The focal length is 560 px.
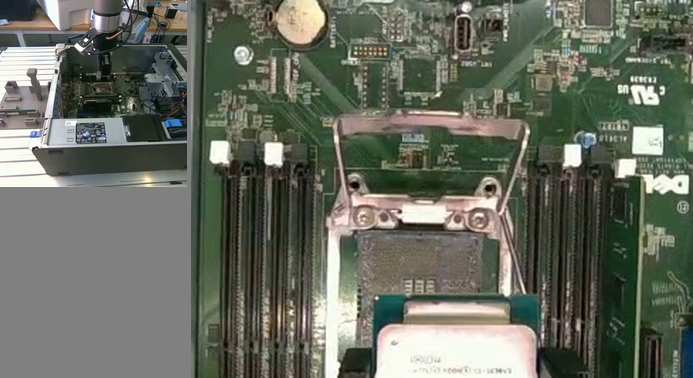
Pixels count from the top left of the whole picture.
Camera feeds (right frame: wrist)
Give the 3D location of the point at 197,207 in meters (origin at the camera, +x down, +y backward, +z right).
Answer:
(0.008, -0.229, -0.101)

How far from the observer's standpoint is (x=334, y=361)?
23.7 cm

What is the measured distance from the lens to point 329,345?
0.24 meters

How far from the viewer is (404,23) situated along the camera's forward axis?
232 millimetres

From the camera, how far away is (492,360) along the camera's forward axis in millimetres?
153

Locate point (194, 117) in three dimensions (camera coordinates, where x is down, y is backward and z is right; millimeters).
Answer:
(-29, -224, -101)

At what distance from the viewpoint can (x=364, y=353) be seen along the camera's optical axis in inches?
6.02

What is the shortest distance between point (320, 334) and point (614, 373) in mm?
120

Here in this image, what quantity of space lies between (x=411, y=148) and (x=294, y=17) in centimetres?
7.1

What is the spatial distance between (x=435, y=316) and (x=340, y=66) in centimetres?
12.1

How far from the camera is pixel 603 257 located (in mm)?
239

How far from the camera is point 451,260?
0.768 feet

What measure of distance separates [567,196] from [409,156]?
68 mm

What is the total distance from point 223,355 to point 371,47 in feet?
0.46

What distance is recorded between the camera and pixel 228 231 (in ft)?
0.75

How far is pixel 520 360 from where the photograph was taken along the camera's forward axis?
15.3 cm

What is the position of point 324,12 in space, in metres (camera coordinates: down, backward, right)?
(-0.072, -0.224, -0.048)

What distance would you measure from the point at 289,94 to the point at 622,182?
0.457ft
